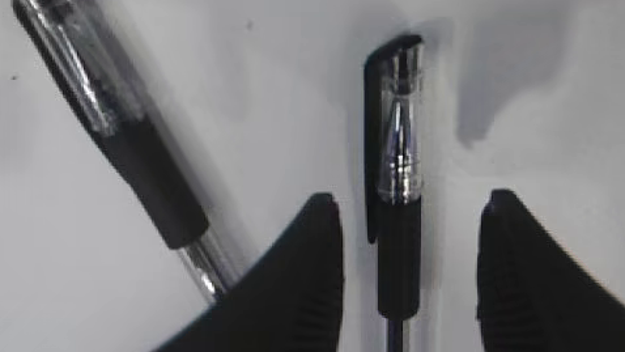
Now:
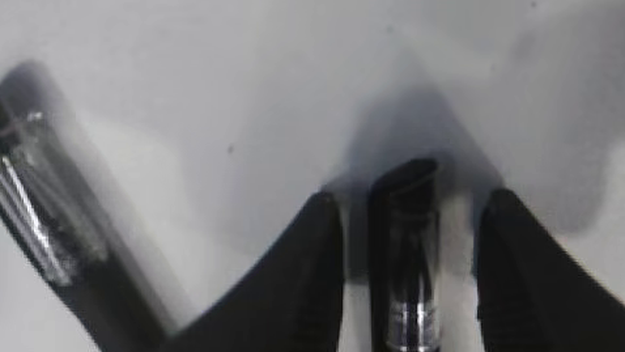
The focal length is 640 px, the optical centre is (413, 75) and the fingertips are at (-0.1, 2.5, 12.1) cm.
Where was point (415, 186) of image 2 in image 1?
[403, 54]
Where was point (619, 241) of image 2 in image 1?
[572, 96]
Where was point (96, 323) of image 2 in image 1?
[130, 172]
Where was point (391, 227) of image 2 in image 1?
[383, 89]
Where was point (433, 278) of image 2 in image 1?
[417, 131]
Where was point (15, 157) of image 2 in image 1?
[68, 25]
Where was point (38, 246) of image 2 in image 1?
[85, 100]
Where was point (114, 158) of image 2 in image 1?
[149, 33]
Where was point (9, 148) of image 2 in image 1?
[64, 17]
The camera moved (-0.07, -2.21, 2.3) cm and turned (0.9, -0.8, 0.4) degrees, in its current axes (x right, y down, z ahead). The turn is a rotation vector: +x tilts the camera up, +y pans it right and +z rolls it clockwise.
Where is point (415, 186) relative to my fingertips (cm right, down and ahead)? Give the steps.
In image 1: (403, 54)
Lens distortion: small
With the camera's turn undone = (403, 54) rotated by (-0.9, 0.8, -0.4) degrees = (412, 64)
Shift in y = 64 - 186 = -122 px
Pixels from centre = 64 - 75 = -11 px
Depth = (focal length * move down - pixels from centre * move ahead) / shift = (640 * (-2.21) - (-11) * 2.3) / (-122) = (-1414.4 - (-25.3)) / (-122) = -1389.1 / (-122) = 11.4 cm
Right of the camera = (x - centre x) * depth / focal length = (415 - 413) * 11.4 / 640 = 0.0 cm
Down from the camera = (y - centre y) * depth / focal length = (186 - 75) * 11.4 / 640 = 2.0 cm
Offset = (right, down, depth) - fingertips = (0.0, 2.0, 11.4) - (-0.1, 2.5, 12.1) = (0.1, -0.5, -0.7) cm
Between the fingers? yes
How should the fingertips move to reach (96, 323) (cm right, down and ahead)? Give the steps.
In image 1: (130, 172)
Lens distortion: small
With the camera's turn undone = (130, 172) rotated by (-0.9, 0.8, -0.4) degrees = (141, 184)
Shift in y = 184 - 323 = -139 px
Pixels from centre = 184 - 75 = 109 px
Depth = (focal length * move down - pixels from centre * move ahead) / shift = (640 * (-2.21) - 109 * 2.3) / (-139) = (-1414.4 - 250.7) / (-139) = -1665.1 / (-139) = 12.0 cm
Right of the camera = (x - centre x) * depth / focal length = (96 - 413) * 12.0 / 640 = -5.9 cm
Down from the camera = (y - centre y) * depth / focal length = (323 - 75) * 12.0 / 640 = 4.7 cm
Offset = (right, down, depth) - fingertips = (-5.9, 4.7, 12.0) - (-0.1, 2.5, 12.1) = (-5.8, 2.2, -0.1) cm
Between the fingers? no
